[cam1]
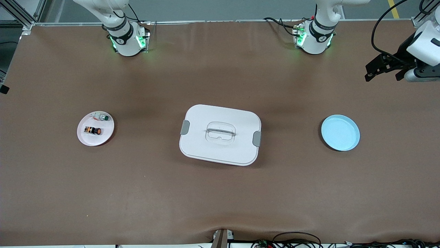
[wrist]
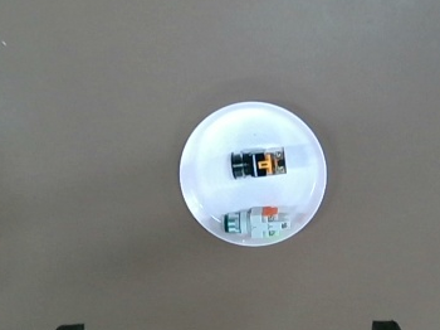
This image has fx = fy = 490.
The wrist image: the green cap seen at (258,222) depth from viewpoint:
60.3 centimetres
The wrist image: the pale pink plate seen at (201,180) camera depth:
62.9 centimetres
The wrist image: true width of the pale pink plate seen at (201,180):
18.8 centimetres
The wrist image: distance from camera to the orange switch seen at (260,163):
59.1 centimetres
